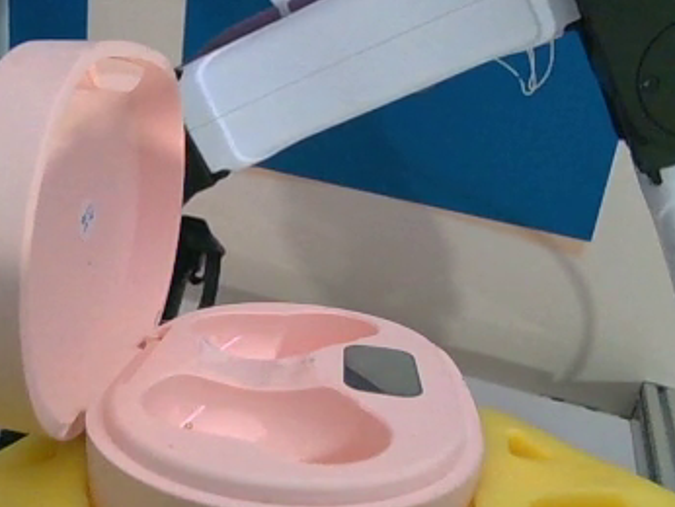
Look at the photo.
(1) Tell me if the surface at 330,252 is beyond 40 cm from the camera. (Y/N)
Solution: Y
(2) Assess if the case at 276,494 is at a larger distance from the camera than the surface at 307,194. (Y/N)
Solution: N
(3) Work out how far the surface at 541,277 is from the camera's viewpoint. Reply in plain English.
Solution: From where the picture was taken, the surface at 541,277 is about 74.3 cm away.
(4) Estimate the distance from the camera to the surface at 562,451. Reply in plain English.
Solution: The picture puts the surface at 562,451 at a depth of 8.2 cm.
(5) Estimate the distance from the camera to the surface at 75,197. Reply in plain English.
Solution: Along the camera's viewing axis, the surface at 75,197 is 7.9 cm out.
